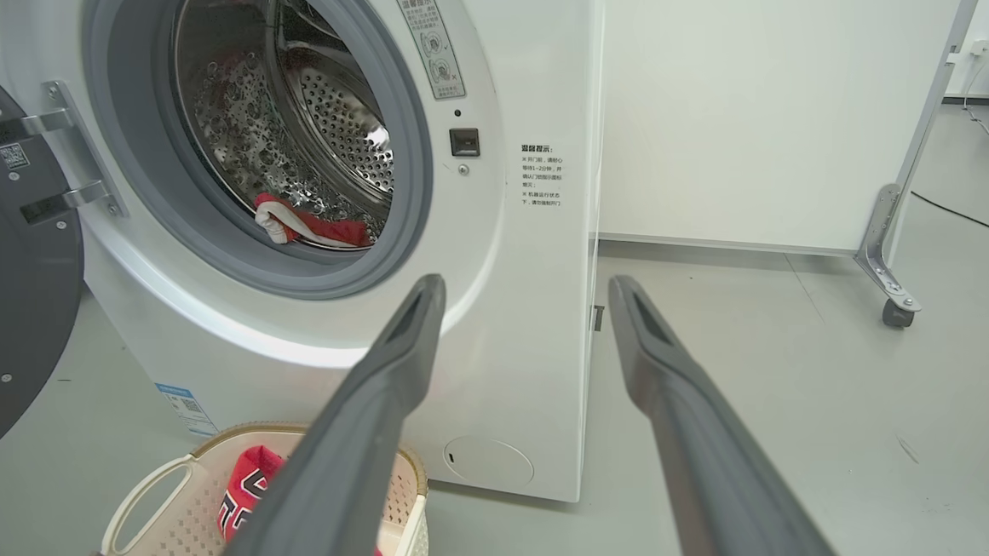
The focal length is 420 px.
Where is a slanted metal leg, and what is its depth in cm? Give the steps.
Location: (871, 252)
Endpoints: (875, 204), (895, 325)
Apparent span = √((895 - 875)² + (325 - 204)²) = 123 px
Real span ≈ 24.5 cm
Depth = focal length × real span / apparent span = 420 × 24.5 / 123 = 83.7 cm
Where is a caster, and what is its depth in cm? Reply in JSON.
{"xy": [898, 318], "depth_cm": 77.5}
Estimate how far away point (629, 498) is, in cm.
54.3
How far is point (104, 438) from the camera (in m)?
0.66
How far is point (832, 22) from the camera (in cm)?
67.8
